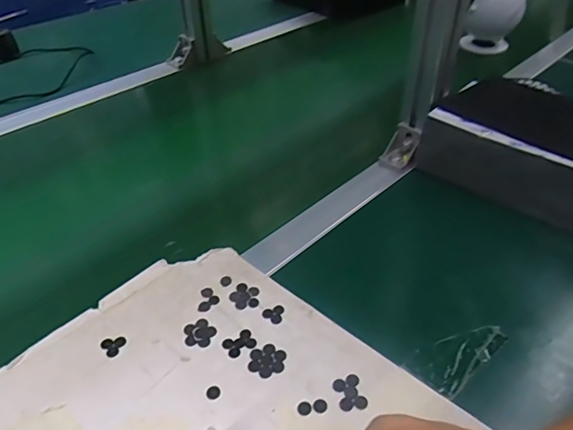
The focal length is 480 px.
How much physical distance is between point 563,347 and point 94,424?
370 millimetres

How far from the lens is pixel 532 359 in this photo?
0.380m

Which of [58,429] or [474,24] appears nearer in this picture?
[58,429]

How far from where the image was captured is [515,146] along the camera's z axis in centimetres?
50.1

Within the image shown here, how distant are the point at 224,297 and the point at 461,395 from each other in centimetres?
21.3

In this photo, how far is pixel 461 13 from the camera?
518mm

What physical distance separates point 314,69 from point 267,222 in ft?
2.541

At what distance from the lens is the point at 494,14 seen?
0.900 m

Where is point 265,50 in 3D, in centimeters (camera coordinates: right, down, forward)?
(-7.7, -61.1, 182.5)

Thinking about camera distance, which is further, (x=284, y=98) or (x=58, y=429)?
(x=284, y=98)

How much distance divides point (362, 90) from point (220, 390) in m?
1.455

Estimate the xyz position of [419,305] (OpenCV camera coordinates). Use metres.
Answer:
(0.123, 0.084, 0.437)

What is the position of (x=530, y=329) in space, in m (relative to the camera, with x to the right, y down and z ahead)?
(0.206, 0.097, 0.396)

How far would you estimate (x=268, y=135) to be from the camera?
7.091 ft

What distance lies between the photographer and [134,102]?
141.3 cm

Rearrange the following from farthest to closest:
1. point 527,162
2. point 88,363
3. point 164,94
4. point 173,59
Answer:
point 164,94 > point 173,59 > point 527,162 > point 88,363

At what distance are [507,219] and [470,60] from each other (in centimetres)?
56.3

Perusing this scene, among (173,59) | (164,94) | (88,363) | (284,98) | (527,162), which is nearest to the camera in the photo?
(88,363)

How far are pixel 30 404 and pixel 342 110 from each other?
161.5 centimetres

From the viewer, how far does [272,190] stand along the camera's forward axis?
2.406 meters

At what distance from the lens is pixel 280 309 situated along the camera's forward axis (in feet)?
1.384

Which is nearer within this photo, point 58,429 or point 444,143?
point 58,429

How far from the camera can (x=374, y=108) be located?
1697 millimetres
